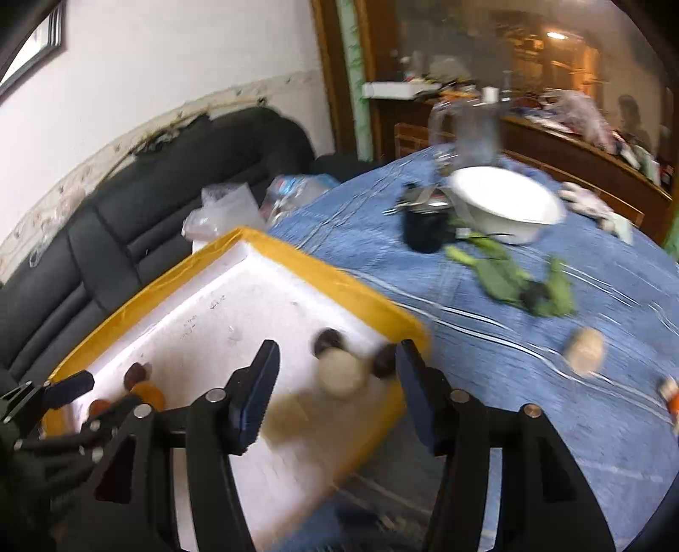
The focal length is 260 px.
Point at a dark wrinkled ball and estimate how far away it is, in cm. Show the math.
Pixel: (329, 338)
Edges: (312, 346), (341, 336)
Apparent size = sqrt((341 - 312)**2 + (346 - 336)**2) = 31 px
True size ~ 2.3 cm
Distance from the camera = focal length * true size / apparent size = 260 * 2.3 / 31 = 19.3 cm
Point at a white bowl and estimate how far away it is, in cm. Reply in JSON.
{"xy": [496, 200], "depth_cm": 30.0}
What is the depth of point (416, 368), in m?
0.09
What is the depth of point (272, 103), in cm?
105.4
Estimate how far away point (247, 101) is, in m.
0.92
